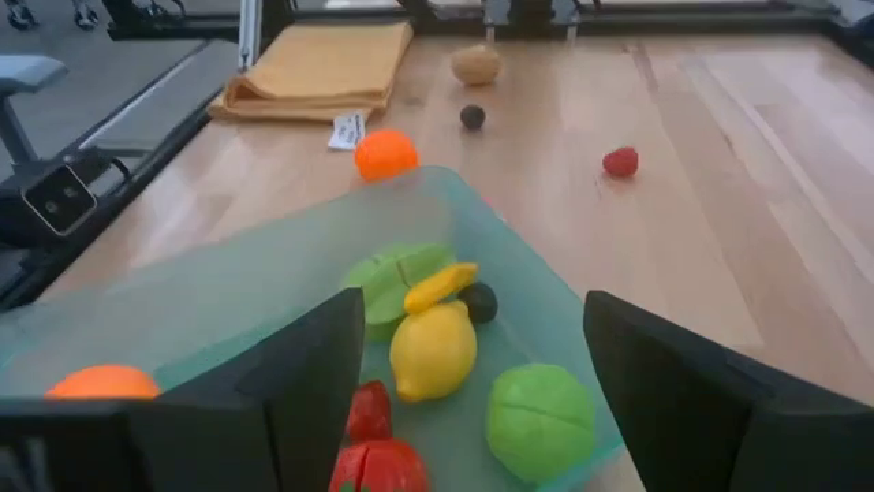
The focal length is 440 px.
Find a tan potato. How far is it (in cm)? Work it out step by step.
Position in the image: (478, 59)
Endpoints: (454, 71), (500, 60)
Size in the image = √((500 - 454)² + (71 - 60)²) = 47 px
Real size ≈ 5.2 cm
Distance = focal length × real size / size in the image = 440 × 5.2 / 47 = 48.7 cm
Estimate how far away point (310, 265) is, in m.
0.31
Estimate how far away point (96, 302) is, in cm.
29.1
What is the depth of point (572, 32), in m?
0.57
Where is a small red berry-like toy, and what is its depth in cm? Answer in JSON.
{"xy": [620, 161], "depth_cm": 35.7}
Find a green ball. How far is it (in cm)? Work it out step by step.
Position in the image: (541, 407)
Endpoints: (486, 423), (594, 423)
Size in the image = 594 - 486 = 108 px
Real size ≈ 4.5 cm
Distance = focal length × real size / size in the image = 440 × 4.5 / 108 = 18.3 cm
